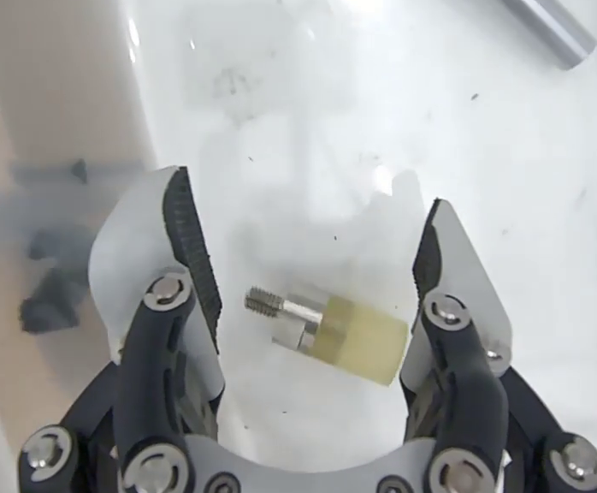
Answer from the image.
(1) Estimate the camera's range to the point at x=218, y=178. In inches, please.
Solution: 6.4 in
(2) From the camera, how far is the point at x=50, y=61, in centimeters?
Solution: 11.9 cm
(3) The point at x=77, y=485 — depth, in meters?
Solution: 0.070 m
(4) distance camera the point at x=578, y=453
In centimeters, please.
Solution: 7.1 cm
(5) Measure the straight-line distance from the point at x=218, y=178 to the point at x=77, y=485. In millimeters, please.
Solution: 113 mm
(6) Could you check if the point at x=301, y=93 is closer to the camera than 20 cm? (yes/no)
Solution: yes
